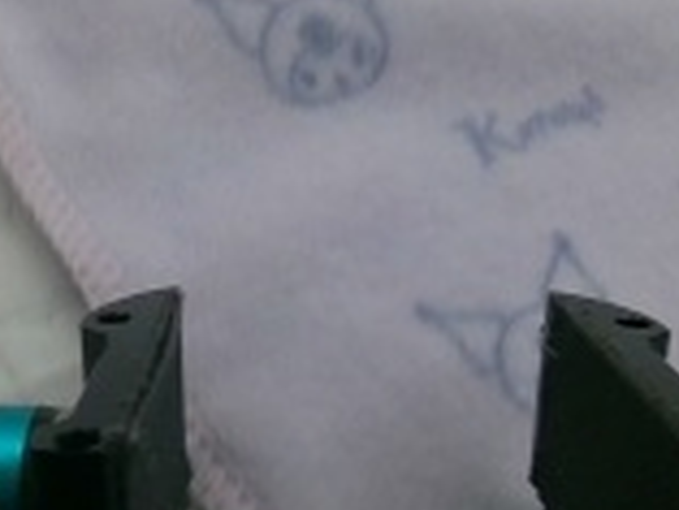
Between the surface at (421, 417) and the surface at (6, 252), what's the distance in cm? A rough figure will do.
6 cm

i need the depth for the surface at (6, 252)
Give it in cm. A rough figure will do.
12 cm

camera to the surface at (49, 2) longer than camera to the surface at (421, 417)? True or false?
True

Figure out whether the surface at (460, 278) or the surface at (382, 32) is nearer the camera.
The surface at (460, 278)

Is the surface at (170, 200) located more distant from the camera compared to the surface at (581, 408)? True or false?
True

Please compute the straight-line distance between the surface at (170, 200) and the surface at (581, 408). Give it in cm. A rough figure will do.
7 cm

